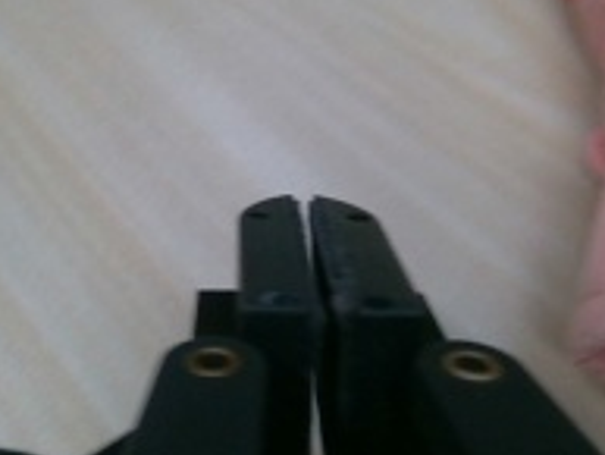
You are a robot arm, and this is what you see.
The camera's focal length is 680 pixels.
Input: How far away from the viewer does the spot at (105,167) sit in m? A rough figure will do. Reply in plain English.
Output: In camera coordinates, the spot at (105,167) has a depth of 0.16 meters.
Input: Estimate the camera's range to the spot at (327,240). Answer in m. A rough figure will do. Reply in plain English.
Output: The spot at (327,240) appears at a camera distance of 0.09 meters.
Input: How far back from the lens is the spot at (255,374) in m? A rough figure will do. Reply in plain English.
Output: The distance from the camera to the spot at (255,374) is 0.07 meters.
